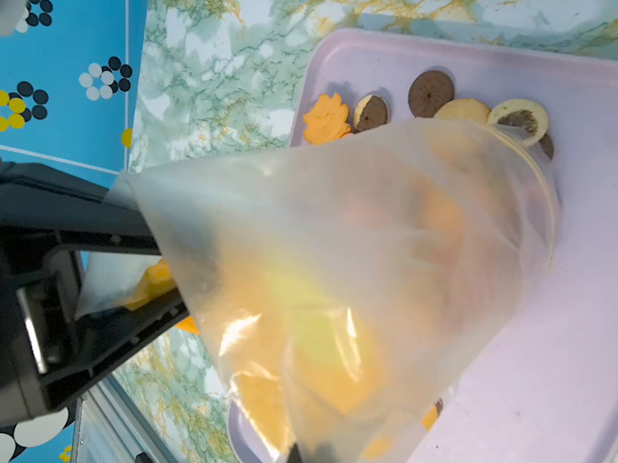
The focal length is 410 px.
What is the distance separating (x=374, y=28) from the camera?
30.5 cm

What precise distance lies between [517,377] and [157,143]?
17.48 inches

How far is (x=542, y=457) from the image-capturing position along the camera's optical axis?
238 mm

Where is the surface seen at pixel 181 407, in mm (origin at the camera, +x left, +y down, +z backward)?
(153, 198, -481)

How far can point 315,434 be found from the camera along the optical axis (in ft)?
0.287

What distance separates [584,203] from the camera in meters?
0.224

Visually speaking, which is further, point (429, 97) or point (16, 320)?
point (429, 97)

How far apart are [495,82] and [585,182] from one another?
0.245 ft

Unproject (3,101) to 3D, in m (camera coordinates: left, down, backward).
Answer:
(0.375, -0.149, -0.489)

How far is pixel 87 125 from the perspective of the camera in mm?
558

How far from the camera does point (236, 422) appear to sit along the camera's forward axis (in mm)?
408

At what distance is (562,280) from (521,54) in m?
0.121

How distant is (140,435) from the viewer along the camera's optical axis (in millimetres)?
543

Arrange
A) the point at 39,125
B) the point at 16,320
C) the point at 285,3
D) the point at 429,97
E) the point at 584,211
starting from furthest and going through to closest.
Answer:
1. the point at 39,125
2. the point at 285,3
3. the point at 429,97
4. the point at 584,211
5. the point at 16,320

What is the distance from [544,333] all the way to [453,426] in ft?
0.273

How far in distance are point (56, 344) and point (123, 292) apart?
2.5cm

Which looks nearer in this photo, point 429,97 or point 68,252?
point 68,252

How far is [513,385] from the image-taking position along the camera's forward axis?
0.810 ft

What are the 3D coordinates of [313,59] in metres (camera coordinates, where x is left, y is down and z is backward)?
(-0.003, -0.129, -0.329)

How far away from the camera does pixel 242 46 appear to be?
0.395 meters

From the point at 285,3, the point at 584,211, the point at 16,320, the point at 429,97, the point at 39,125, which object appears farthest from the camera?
the point at 39,125

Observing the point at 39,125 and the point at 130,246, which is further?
the point at 39,125

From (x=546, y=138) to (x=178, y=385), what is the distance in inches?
17.51
